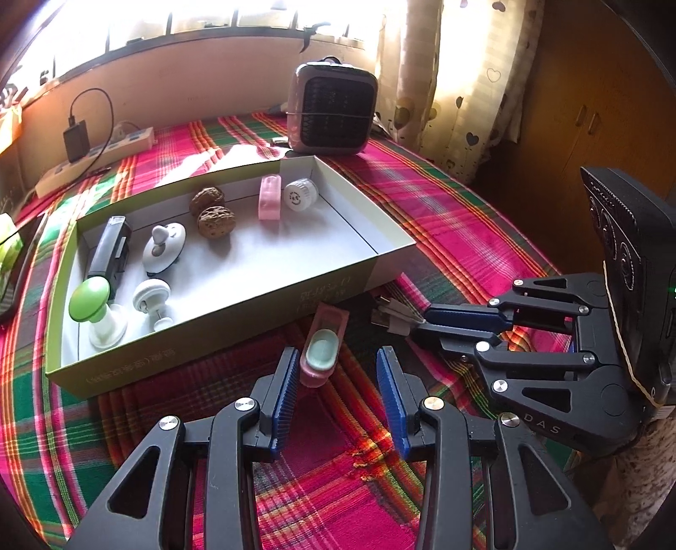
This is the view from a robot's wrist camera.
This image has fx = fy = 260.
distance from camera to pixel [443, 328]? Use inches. Estimated at 5.6 inches.
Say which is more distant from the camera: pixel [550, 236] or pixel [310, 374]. The farther one is pixel [550, 236].
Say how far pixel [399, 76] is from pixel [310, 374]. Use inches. About 21.0 inches.
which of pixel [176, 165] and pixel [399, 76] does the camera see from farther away Looks like pixel [399, 76].
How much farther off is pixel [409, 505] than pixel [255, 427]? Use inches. Approximately 0.9 inches.
